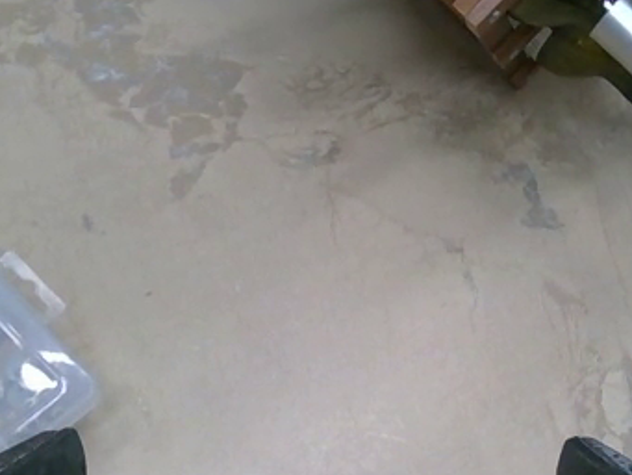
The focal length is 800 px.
How far apart are the surface at (310, 262) and the surface at (139, 314) in real space, point to point? 10.8 cm
What's the range from the camera to the surface at (310, 262)? 49.1 cm
How much distance separates the camera from the surface at (15, 282)? 43.6 cm
please estimate depth for the surface at (139, 314) 44.5 cm
What depth would a depth sensor at the camera report for the surface at (488, 346)? 49.5 cm
what is distance of the surface at (67, 69) to the camera 51.4 cm
Estimate the distance from the camera to the surface at (349, 19). 60.1 cm
